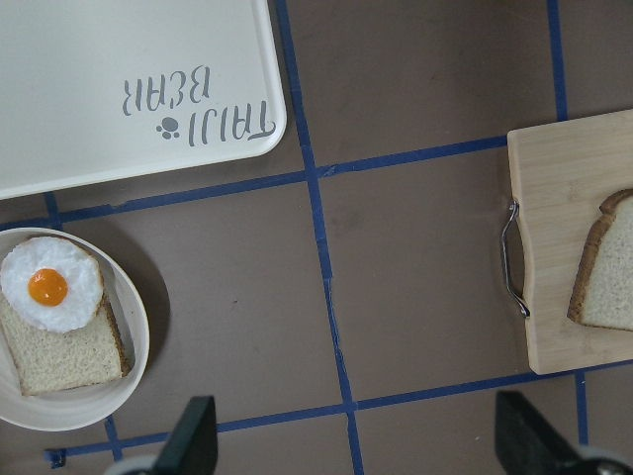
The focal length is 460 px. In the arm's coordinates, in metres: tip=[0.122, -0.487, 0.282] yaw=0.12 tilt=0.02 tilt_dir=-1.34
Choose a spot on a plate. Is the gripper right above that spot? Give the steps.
Plate: pixel (77, 408)
Spot straight below the gripper: (331, 265)
Offset right in the image ≈ -0.251 m
Offset up in the image ≈ -0.137 m
Image right, in the arm's axes = (cos(yaw), sin(yaw)) = (cos(0.12), sin(0.12)) = (0.993, 0.120)
Image up, in the arm's axes = (-sin(yaw), cos(yaw)) = (-0.120, 0.993)
Move = offset right * image right + offset up * image up = -0.251 * (0.993, 0.120) + (-0.137) * (-0.120, 0.993) = (-0.233, -0.166) m
New position = tip + move = (0.122, -0.487) + (-0.233, -0.166) = (-0.111, -0.653) m
Length of the move = sqrt((-0.233)^2 + (-0.166)^2) = 0.286 m
Lined up (within 0.02 m)? 0.286 >= 0.02, so no
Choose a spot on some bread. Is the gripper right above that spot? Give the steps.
Bread: pixel (82, 356)
Spot straight below the gripper: (331, 265)
Offset right in the image ≈ -0.236 m
Offset up in the image ≈ -0.081 m
Image right, in the arm's axes = (cos(yaw), sin(yaw)) = (cos(0.12), sin(0.12)) = (0.993, 0.120)
Image up, in the arm's axes = (-sin(yaw), cos(yaw)) = (-0.120, 0.993)
Move = offset right * image right + offset up * image up = -0.236 * (0.993, 0.120) + (-0.081) * (-0.120, 0.993) = (-0.225, -0.109) m
New position = tip + move = (0.122, -0.487) + (-0.225, -0.109) = (-0.103, -0.596) m
Length of the move = sqrt((-0.225)^2 + (-0.109)^2) = 0.250 m
Lined up (within 0.02 m)? 0.250 >= 0.02, so no
